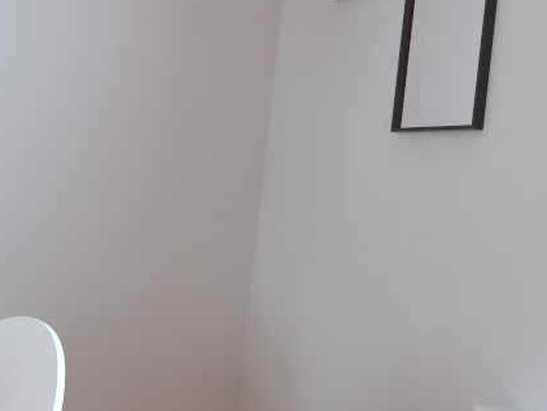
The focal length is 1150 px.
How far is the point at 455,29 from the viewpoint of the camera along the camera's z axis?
1849 millimetres

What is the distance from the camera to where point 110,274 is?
2370 mm

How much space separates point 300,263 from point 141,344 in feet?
1.28

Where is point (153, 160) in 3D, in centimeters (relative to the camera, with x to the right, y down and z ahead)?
(-25, -10, 240)

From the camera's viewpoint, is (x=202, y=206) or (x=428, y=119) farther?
(x=202, y=206)

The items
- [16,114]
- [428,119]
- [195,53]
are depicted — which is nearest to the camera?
[428,119]

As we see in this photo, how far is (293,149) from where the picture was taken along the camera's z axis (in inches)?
93.4

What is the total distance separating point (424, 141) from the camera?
1.92 m

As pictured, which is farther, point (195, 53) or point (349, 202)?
point (195, 53)

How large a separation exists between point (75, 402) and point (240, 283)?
0.44 m

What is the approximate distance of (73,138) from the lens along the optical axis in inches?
91.5

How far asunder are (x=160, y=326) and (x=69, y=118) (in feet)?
1.57

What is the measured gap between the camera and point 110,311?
2374mm

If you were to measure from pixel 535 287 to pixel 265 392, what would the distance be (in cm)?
89

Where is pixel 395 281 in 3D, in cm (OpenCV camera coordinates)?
(20, 13, 195)

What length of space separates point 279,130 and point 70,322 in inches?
23.4

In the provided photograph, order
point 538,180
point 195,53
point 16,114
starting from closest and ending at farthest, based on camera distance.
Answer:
1. point 538,180
2. point 16,114
3. point 195,53

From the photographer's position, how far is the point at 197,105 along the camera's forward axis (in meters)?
2.43

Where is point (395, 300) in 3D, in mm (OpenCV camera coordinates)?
(201, 157, 1946)

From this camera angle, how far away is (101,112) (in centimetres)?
235

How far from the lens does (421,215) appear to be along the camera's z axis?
190 cm

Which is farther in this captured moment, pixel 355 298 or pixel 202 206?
pixel 202 206

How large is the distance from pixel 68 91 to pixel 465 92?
88 centimetres
